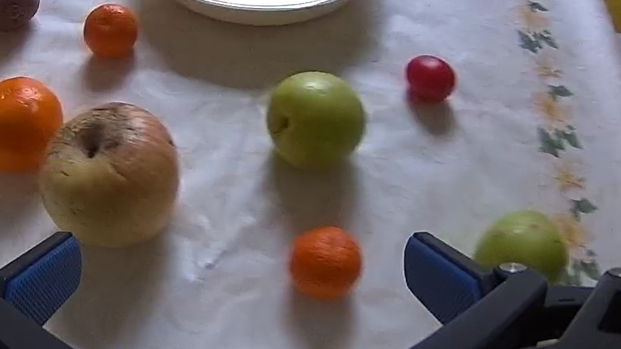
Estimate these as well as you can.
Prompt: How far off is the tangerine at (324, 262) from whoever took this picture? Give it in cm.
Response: Close to 22.7 cm.

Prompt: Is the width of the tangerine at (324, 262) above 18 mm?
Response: yes

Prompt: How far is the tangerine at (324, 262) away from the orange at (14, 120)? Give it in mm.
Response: Roughly 177 mm in a straight line.

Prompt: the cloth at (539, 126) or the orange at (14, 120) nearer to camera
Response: Closer: the orange

